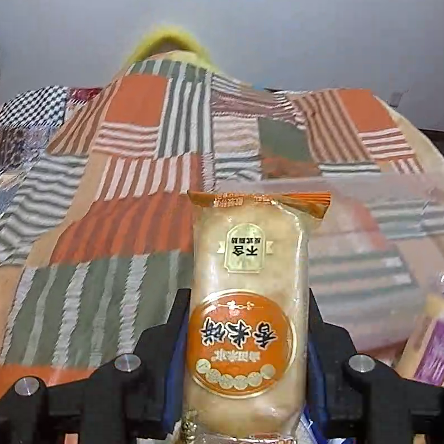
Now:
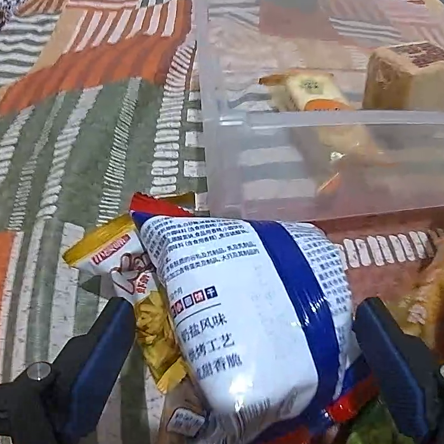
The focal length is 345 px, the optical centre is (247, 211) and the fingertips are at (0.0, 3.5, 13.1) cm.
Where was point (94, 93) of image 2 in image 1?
[143, 261]
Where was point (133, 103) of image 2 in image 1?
[176, 272]
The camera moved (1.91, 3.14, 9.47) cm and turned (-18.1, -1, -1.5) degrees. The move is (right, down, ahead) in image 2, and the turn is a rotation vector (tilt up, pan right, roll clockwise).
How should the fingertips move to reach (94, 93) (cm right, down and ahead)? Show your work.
Match in image 1: (143, 261)
Lens distortion: too large to triangulate
Estimated depth: about 23.0 cm
Right of the camera: about -11.5 cm
Down from the camera: about -8.9 cm
Offset = (right, down, depth) - fingertips = (-11.5, -8.9, 23.0) - (0.0, 3.5, 13.1) = (-11.5, -12.4, 9.9) cm
Between the fingers? no
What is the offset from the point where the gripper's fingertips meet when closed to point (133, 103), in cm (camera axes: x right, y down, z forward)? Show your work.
Match in image 1: (176, 272)
Lens distortion: too large to triangulate
Estimated depth: about 22.5 cm
Right of the camera: about -8.0 cm
Down from the camera: about -7.6 cm
Offset = (right, down, depth) - fingertips = (-8.0, -7.6, 22.5) - (0.0, 3.5, 13.1) = (-8.0, -11.1, 9.4) cm
Between the fingers? no
